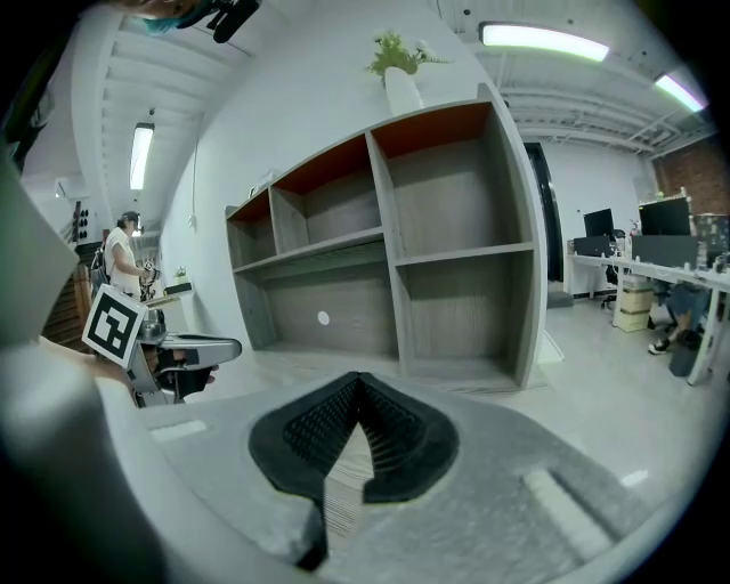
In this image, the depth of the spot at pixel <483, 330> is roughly 38 centimetres.
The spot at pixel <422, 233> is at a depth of 40 centimetres.
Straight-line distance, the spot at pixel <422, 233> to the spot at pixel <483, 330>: 29 centimetres.
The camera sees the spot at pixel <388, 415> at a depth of 8 centimetres.
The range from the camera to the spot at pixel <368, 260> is 46 centimetres.
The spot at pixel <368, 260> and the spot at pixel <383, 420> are 41 centimetres apart.
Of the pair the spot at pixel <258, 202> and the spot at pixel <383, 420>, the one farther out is the spot at pixel <258, 202>.
